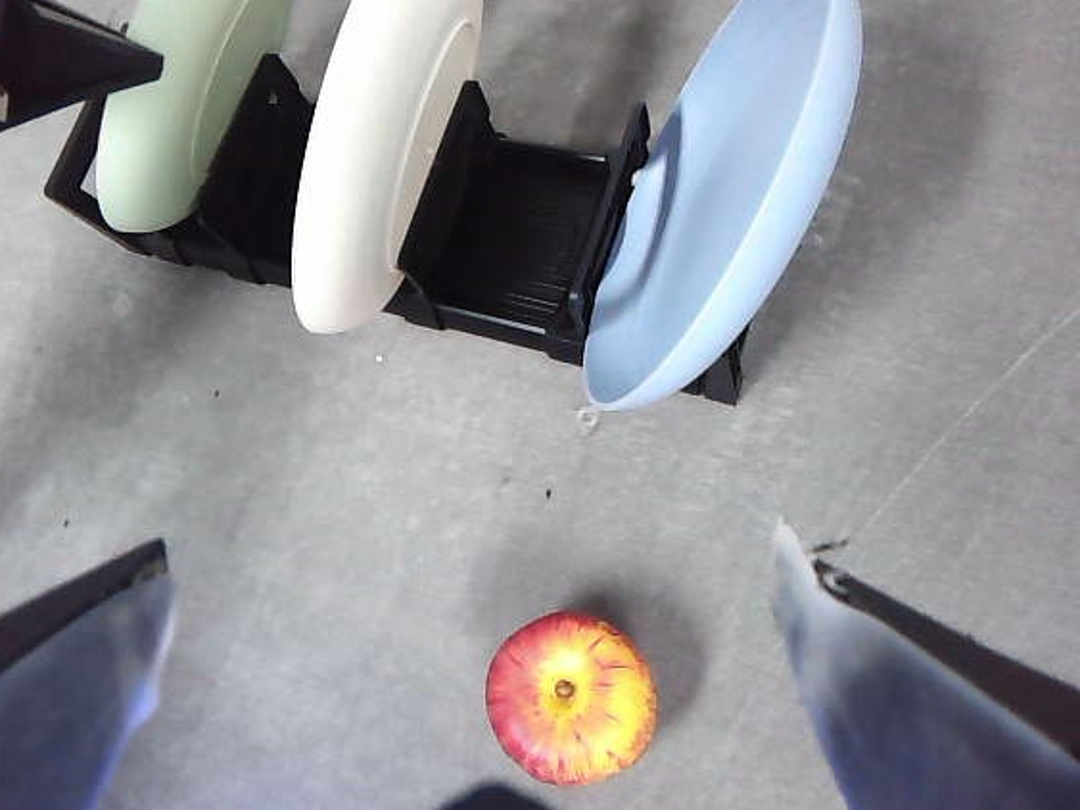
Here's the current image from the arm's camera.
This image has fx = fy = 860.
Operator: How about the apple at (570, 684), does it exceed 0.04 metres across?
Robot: Yes
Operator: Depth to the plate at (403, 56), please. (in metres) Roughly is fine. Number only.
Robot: 0.33
